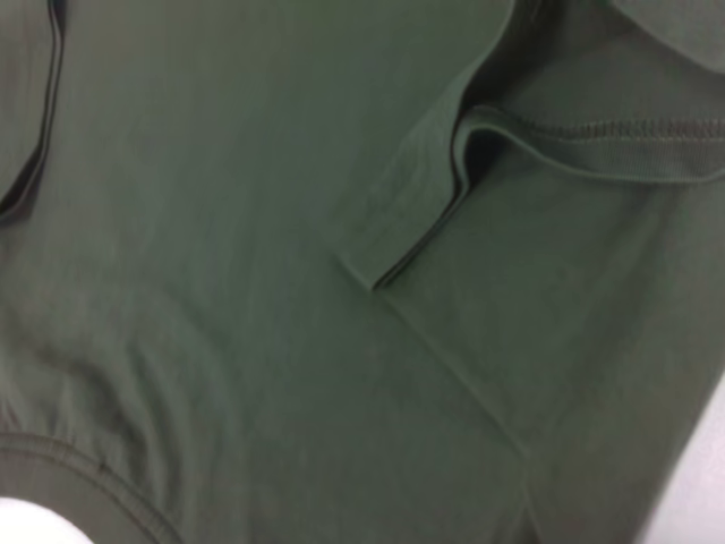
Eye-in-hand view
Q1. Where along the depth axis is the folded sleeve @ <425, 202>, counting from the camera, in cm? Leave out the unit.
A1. 23.6

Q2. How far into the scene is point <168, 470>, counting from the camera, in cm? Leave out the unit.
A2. 26.1

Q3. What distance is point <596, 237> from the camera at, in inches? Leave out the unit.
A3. 8.2

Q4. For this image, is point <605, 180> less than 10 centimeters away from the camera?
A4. No.

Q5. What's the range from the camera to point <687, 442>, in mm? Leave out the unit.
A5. 186

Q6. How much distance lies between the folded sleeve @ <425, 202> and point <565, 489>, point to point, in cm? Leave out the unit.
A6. 10.1

